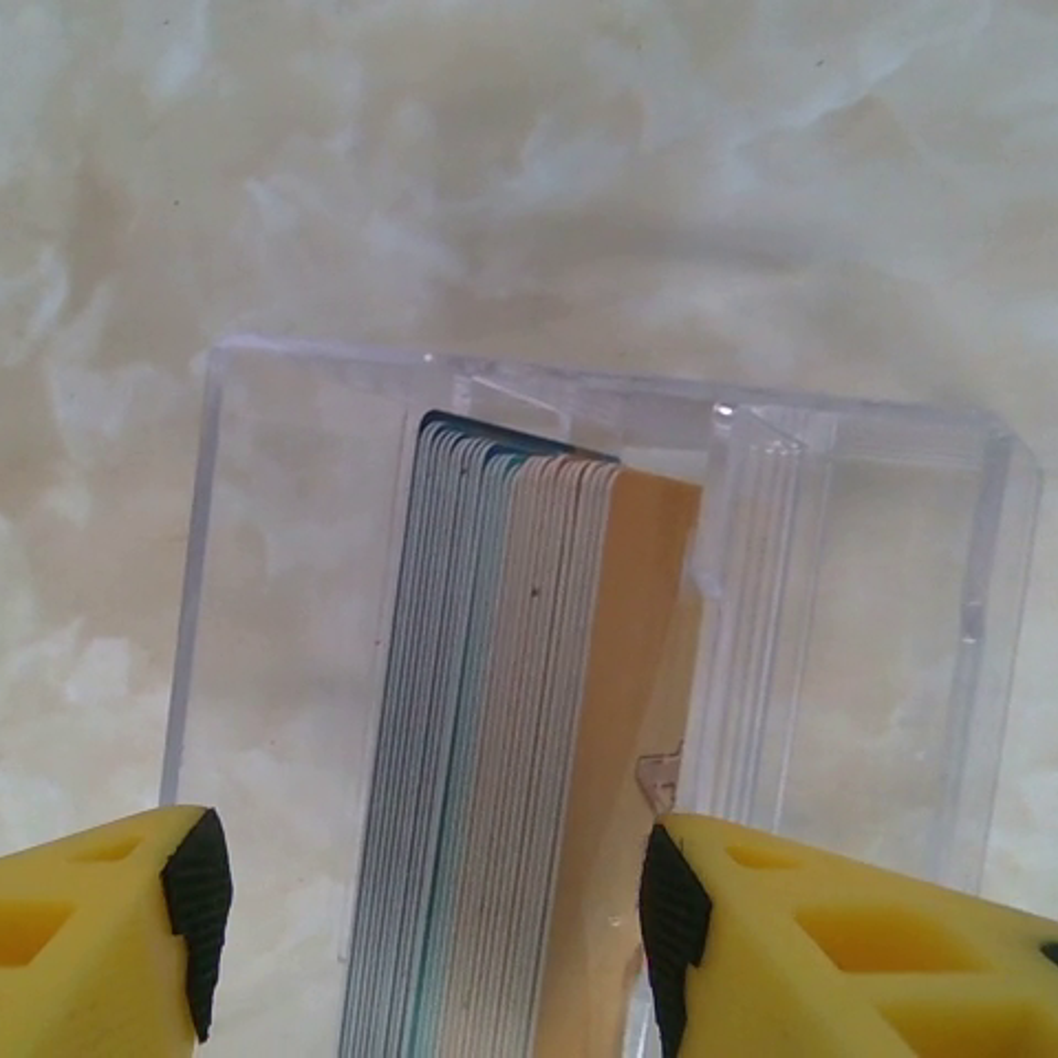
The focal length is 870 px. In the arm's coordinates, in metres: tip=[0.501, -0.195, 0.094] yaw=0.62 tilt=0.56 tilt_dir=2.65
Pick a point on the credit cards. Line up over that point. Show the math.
Credit cards: pixel (497, 730)
Spot straight below the gripper: (454, 828)
Gap right in the image ≈ 0.006 m
Gap up in the image ≈ 0.012 m
Image right, in the arm's axes = (cos(yaw), sin(yaw)) = (cos(0.62), sin(0.62)) = (0.814, 0.581)
Image up, in the arm's axes = (-sin(yaw), cos(yaw)) = (-0.581, 0.814)
Move = gap right × image right + gap up × image up = 0.006 × (0.814, 0.581) + 0.012 × (-0.581, 0.814) = (-0.002, 0.013) m
Goal = tip + move = (0.501, -0.195) + (-0.002, 0.013) = (0.499, -0.182) m
Distance to move = √((-0.002)² + 0.013²) = 0.013 m
Already lined up (within 0.02 m)? 0.013 < 0.02, so yes
